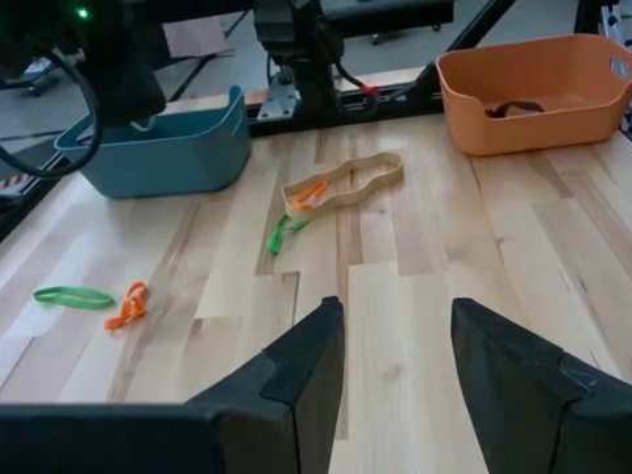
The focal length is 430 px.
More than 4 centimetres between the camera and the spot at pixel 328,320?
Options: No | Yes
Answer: Yes
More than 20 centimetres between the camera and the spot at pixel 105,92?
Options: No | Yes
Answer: Yes
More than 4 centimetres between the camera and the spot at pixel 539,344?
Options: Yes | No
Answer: Yes
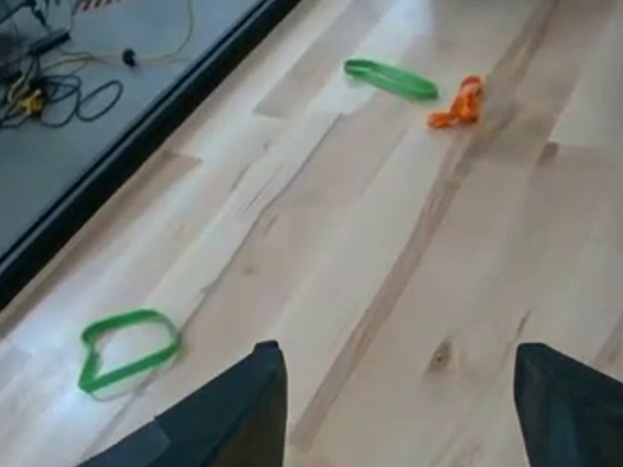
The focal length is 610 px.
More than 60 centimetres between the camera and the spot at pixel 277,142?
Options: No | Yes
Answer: No
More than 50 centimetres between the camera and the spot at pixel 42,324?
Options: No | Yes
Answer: No
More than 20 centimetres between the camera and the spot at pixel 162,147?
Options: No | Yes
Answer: Yes
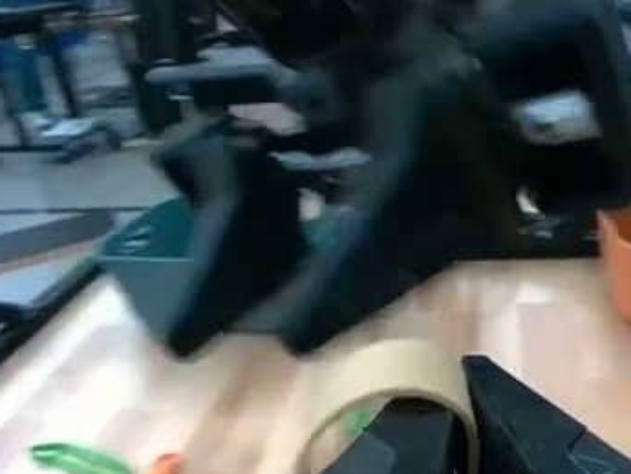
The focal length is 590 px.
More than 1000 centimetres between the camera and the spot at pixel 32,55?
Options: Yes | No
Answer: No
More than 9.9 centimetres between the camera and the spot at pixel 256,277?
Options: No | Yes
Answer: Yes
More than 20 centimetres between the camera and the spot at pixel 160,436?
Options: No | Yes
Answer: Yes
